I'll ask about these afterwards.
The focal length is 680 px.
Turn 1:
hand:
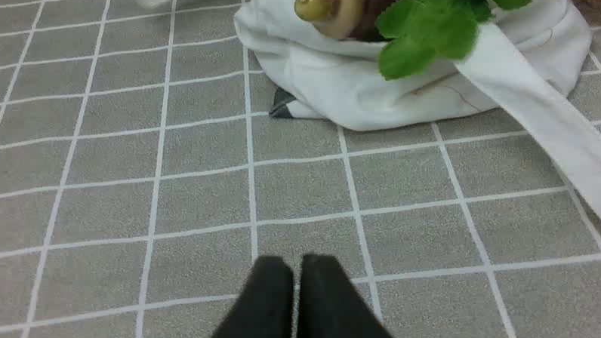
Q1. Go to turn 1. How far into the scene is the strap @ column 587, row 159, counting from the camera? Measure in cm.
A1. The camera's distance to the strap @ column 587, row 159 comes out to 26.1 centimetres.

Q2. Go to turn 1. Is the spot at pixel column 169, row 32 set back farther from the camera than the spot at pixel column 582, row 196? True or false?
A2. True.

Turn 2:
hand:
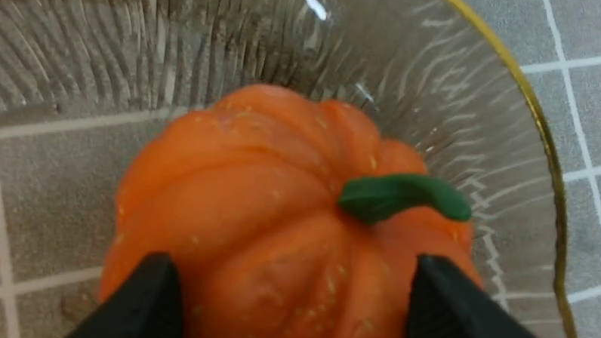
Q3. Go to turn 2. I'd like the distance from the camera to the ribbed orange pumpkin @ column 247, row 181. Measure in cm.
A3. Relative to the camera, the ribbed orange pumpkin @ column 247, row 181 sits at a depth of 11.7 centimetres.

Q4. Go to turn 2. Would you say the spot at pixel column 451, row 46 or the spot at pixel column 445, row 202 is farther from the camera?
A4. Checking the spot at pixel column 451, row 46 against the spot at pixel column 445, row 202, the farther from the camera turns out to be the spot at pixel column 451, row 46.

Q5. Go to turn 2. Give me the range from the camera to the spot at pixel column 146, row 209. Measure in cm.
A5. Along the camera's viewing axis, the spot at pixel column 146, row 209 is 12.0 centimetres out.

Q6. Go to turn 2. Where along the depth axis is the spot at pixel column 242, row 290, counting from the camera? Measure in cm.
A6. The distance between the lens and the spot at pixel column 242, row 290 is 10.8 centimetres.

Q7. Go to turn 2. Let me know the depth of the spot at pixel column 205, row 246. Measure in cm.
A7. The image puts the spot at pixel column 205, row 246 at a depth of 11.0 centimetres.

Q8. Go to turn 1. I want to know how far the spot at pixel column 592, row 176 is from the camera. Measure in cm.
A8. The spot at pixel column 592, row 176 has a depth from the camera of 26.3 centimetres.

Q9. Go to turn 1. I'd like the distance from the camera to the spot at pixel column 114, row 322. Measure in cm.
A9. The distance between the lens and the spot at pixel column 114, row 322 is 26.8 centimetres.

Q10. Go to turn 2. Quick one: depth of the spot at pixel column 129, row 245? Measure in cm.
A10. The spot at pixel column 129, row 245 has a depth from the camera of 11.8 centimetres.

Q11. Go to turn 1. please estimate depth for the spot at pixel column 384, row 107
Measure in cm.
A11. From the lens, the spot at pixel column 384, row 107 is about 31.4 centimetres away.

